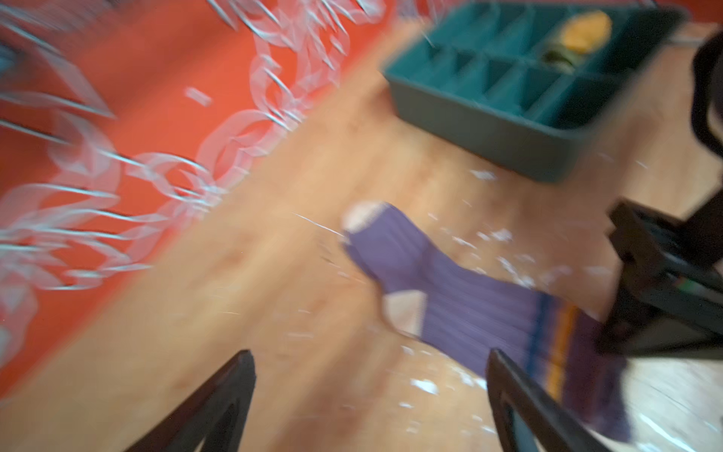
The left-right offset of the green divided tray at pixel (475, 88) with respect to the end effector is 0.176 m to the right.
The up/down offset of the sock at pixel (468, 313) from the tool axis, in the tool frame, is 0.115 m down.
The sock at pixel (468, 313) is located 0.207 m from the end effector's fingertips.
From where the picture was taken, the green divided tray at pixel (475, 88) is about 0.399 m away.
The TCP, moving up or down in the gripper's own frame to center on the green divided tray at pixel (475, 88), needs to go 0.079 m up.
